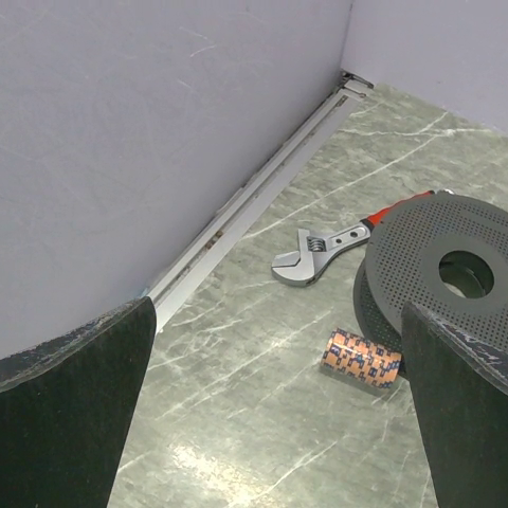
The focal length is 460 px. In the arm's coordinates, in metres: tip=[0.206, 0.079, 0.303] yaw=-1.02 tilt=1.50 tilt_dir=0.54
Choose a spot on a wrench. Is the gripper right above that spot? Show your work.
Wrench: at (297, 267)
Where the gripper would land: (252, 474)
Error right in the picture ≈ 0.036 m
Error up in the picture ≈ 0.202 m
Picture right, in the arm's axes = (cos(yaw), sin(yaw)) = (cos(-1.02), sin(-1.02)) = (0.523, -0.852)
Picture up, in the arm's axes = (-sin(yaw), cos(yaw)) = (0.852, 0.523)
Move = error right * picture right + error up * picture up = 0.036 * (0.523, -0.852) + 0.202 * (0.852, 0.523) = (0.191, 0.075) m
Target = tip + move = (0.206, 0.079) + (0.191, 0.075) = (0.397, 0.154) m
Length of the move = sqrt(0.191^2 + 0.075^2) = 0.205 m
Lined up (within 0.02 m)? 0.205 >= 0.02, so no
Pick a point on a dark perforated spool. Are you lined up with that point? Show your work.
Dark perforated spool: at (437, 224)
Where the gripper would land: (252, 474)
Error right in the picture ≈ 0.175 m
Error up in the picture ≈ 0.227 m
Picture right, in the arm's axes = (cos(yaw), sin(yaw)) = (cos(-1.02), sin(-1.02)) = (0.523, -0.852)
Picture up, in the arm's axes = (-sin(yaw), cos(yaw)) = (0.852, 0.523)
Move = error right * picture right + error up * picture up = 0.175 * (0.523, -0.852) + 0.227 * (0.852, 0.523) = (0.285, -0.030) m
Target = tip + move = (0.206, 0.079) + (0.285, -0.030) = (0.491, 0.049) m
Length of the move = sqrt(0.285^2 + (-0.030)^2) = 0.287 m
Lined up (within 0.02 m)? 0.287 >= 0.02, so no
